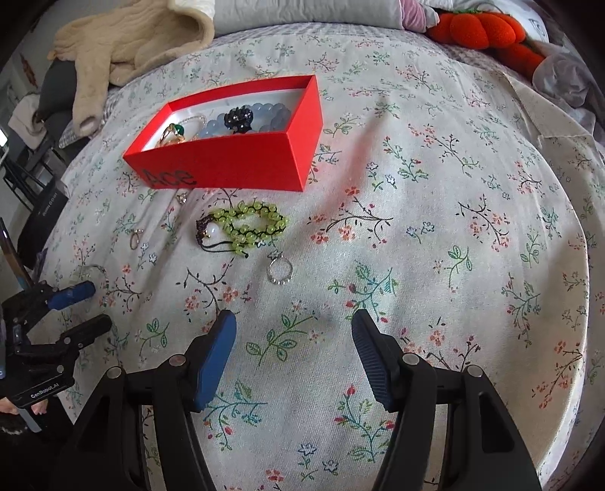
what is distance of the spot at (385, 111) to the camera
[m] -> roughly 0.201 m
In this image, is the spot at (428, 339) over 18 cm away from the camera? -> nope
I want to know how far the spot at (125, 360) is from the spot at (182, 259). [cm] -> roughly 9.5 cm
